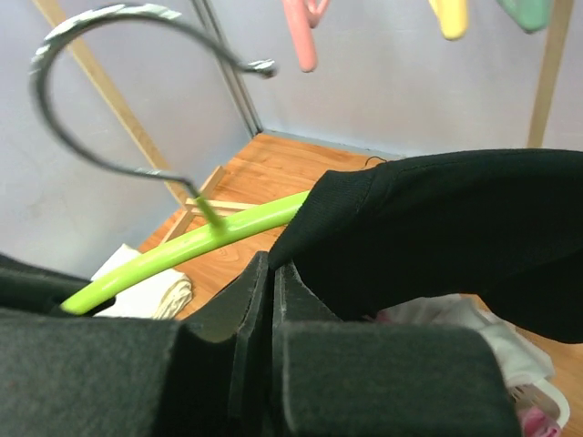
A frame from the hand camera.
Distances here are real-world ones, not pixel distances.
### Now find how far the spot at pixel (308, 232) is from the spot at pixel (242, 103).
Around 837 millimetres, point to point.

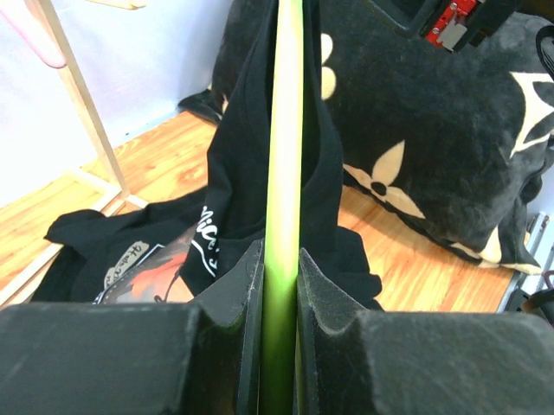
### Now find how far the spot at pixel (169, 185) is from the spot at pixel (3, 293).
Around 282 millimetres, point to point.

